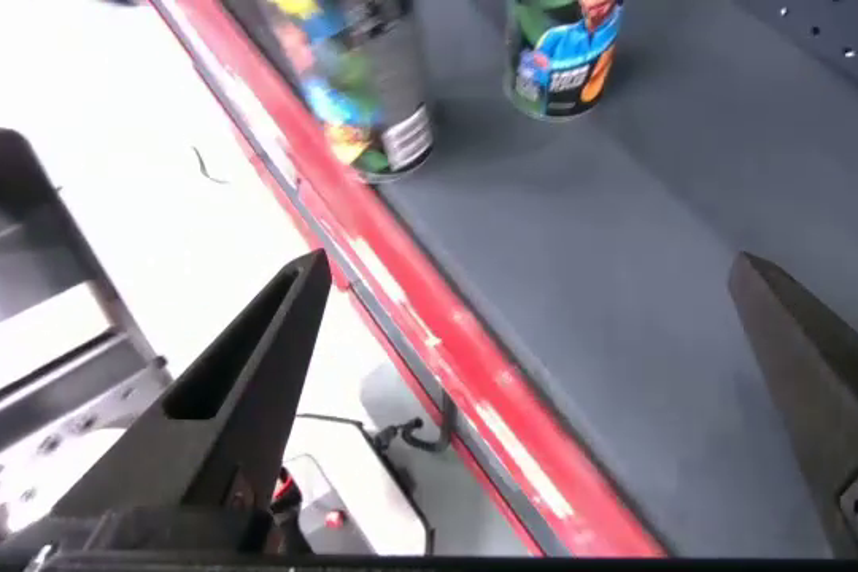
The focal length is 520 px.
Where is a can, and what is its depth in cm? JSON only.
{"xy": [561, 30], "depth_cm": 26.4}
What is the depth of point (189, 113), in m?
1.523
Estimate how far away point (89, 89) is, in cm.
156.3
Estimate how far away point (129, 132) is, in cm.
150.9
